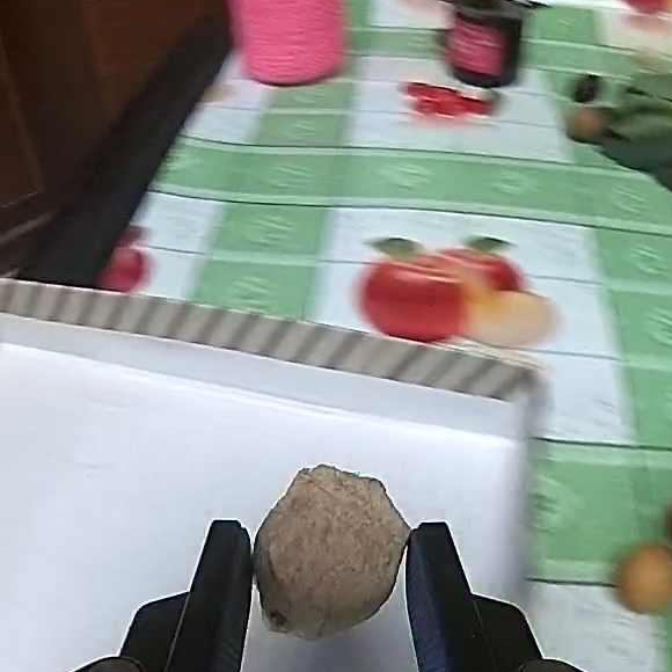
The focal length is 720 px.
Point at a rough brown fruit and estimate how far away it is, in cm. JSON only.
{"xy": [330, 552], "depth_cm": 11.5}
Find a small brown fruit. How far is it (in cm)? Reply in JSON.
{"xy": [647, 579], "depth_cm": 20.3}
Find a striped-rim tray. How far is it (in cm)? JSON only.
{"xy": [241, 331], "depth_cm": 26.1}
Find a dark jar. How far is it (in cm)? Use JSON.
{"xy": [487, 38], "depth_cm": 43.6}
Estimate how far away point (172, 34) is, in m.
1.252
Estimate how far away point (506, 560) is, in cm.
22.6
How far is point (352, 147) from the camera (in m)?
0.407
